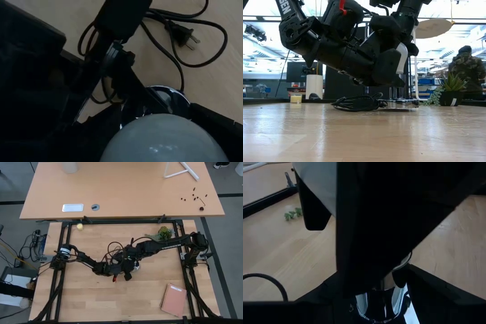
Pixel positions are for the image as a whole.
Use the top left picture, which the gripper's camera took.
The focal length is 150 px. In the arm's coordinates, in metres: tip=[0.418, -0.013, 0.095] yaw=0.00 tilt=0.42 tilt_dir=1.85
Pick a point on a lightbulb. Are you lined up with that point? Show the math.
Lightbulb: at (164, 139)
Going straight down, the gripper lands at: (156, 106)
Error right in the picture: about 0.005 m
Error up in the picture: about -0.007 m
Picture right, in the arm's axes = (cos(yaw), sin(yaw)) = (cos(0.00), sin(0.00)) = (1.000, 0.000)
Picture up, in the arm's axes = (-sin(yaw), cos(yaw)) = (0.000, 1.000)
Move = error right * picture right + error up * picture up = 0.005 * (1.000, 0.000) + (-0.007) * (0.000, 1.000) = (0.005, -0.007) m
New position = tip + move = (0.418, -0.013) + (0.005, -0.007) = (0.423, -0.020) m
Distance to move = sqrt(0.005^2 + (-0.007)^2) = 0.009 m
Lined up (within 0.02 m)? 0.009 < 0.02, so yes
